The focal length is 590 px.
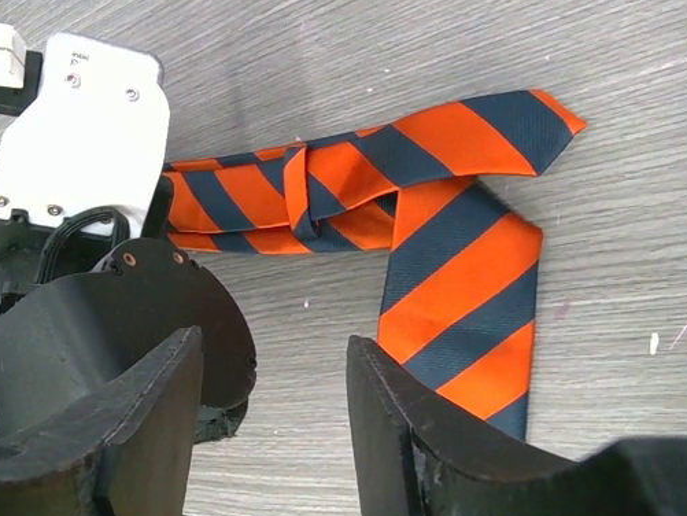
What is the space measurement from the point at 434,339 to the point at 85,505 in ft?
0.716

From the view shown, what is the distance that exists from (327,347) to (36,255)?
5.99 inches

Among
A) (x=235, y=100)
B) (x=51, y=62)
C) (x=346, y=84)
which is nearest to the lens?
(x=51, y=62)

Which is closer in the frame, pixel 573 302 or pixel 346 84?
pixel 573 302

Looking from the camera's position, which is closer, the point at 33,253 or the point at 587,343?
the point at 33,253

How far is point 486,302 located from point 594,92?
9.4 cm

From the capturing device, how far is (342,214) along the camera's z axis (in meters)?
0.288

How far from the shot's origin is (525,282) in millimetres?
256

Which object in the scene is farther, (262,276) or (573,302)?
(262,276)

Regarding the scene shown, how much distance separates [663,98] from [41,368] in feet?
0.770

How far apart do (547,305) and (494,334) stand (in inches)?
1.01

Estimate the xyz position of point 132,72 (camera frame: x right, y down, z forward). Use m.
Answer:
(-0.075, -0.066, 0.206)

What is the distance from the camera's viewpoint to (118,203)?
0.222 metres

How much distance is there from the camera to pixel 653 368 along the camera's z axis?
0.247 metres

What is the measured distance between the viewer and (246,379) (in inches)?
6.51

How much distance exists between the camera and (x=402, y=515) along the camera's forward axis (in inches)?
3.21

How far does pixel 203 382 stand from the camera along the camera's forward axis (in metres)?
0.149

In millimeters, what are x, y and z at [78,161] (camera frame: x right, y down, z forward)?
(-93, -34, 201)

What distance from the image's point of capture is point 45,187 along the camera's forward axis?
0.208m

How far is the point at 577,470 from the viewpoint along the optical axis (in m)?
0.042

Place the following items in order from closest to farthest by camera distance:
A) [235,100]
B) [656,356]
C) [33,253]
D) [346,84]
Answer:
[33,253] < [656,356] < [346,84] < [235,100]

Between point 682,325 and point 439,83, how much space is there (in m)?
0.141

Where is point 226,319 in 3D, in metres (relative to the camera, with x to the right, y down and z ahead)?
(-0.035, 0.018, 0.174)
